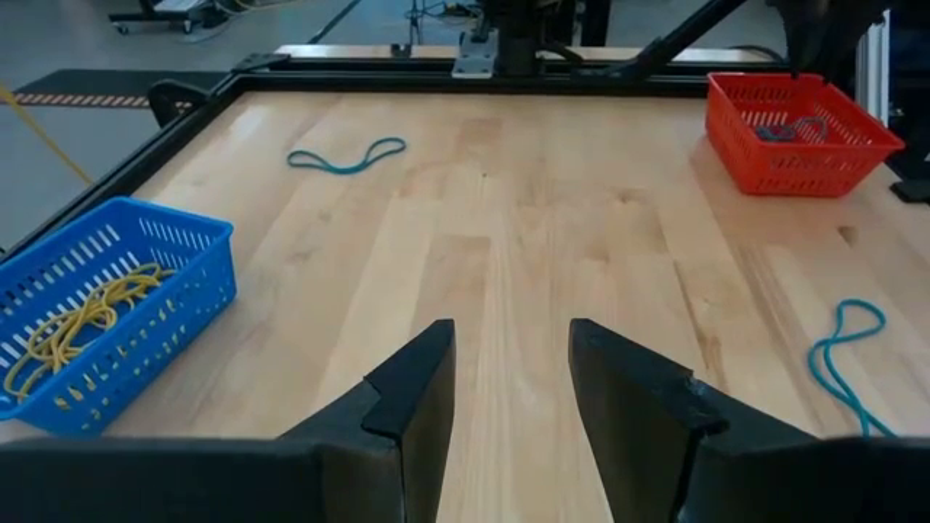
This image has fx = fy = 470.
Operator: Gripper fingertips to the red basket @ [808, 166], straight line: at most 70 centimeters?
Robot: Yep
Operator: Given the location of the blue basket @ [134, 233], what camera-frame translation (left/right, up/down, forward/back) would bring the red basket @ [808, 166] to it?
Robot: Left 52.6 centimeters, then down 5.8 centimeters, then back 3.9 centimeters
